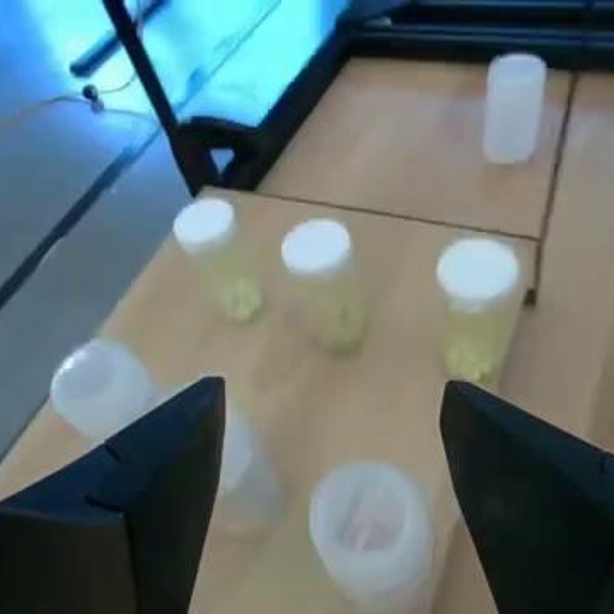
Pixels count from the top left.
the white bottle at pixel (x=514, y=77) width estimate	33 millimeters
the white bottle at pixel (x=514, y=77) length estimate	65 millimeters
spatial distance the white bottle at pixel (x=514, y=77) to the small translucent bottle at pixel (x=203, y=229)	217 millimeters
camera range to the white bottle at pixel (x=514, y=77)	321 millimeters
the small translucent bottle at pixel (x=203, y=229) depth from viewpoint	229 millimeters
